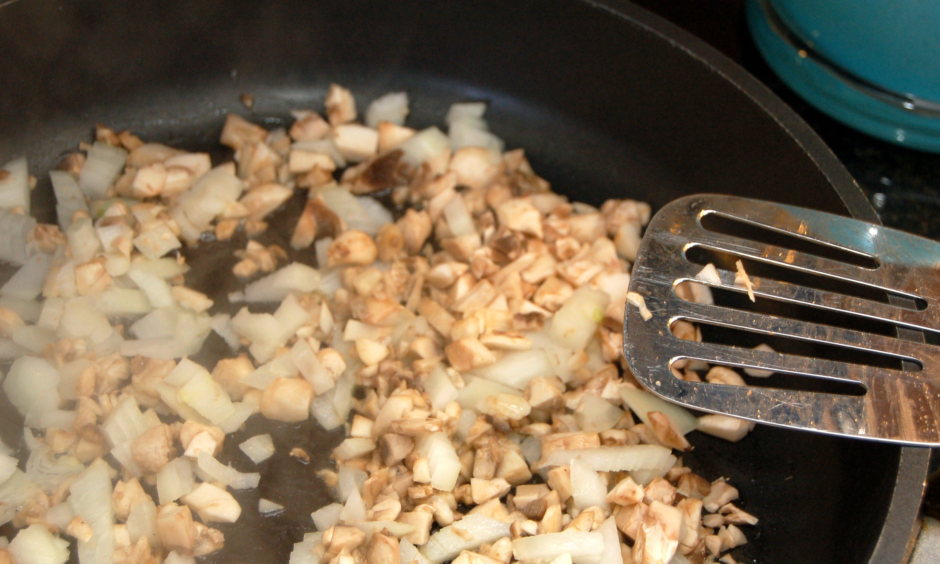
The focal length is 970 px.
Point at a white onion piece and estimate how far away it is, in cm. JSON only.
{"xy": [613, 457], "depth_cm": 29.1}
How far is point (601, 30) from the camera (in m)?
0.351
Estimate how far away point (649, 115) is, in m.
0.359
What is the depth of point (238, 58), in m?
0.380
